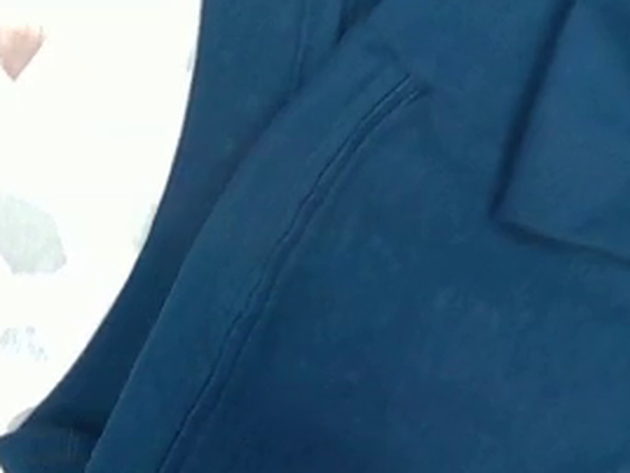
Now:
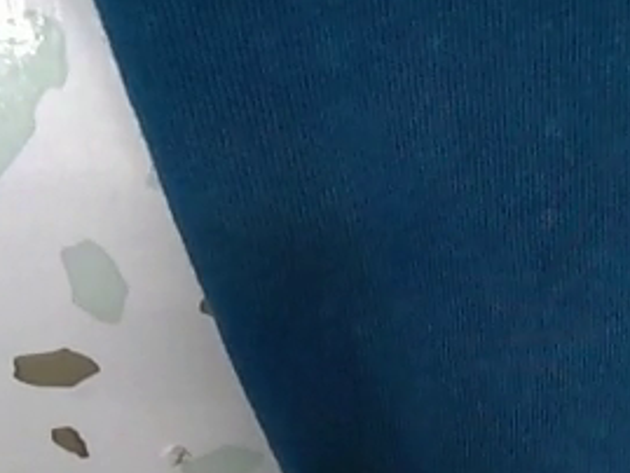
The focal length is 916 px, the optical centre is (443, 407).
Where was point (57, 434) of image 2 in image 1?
out of view
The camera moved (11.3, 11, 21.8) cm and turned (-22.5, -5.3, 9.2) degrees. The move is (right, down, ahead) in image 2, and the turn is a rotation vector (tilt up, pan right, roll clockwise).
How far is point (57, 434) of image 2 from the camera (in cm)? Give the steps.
Match in image 1: out of view, so can't triangulate
Depth ~ 12.6 cm
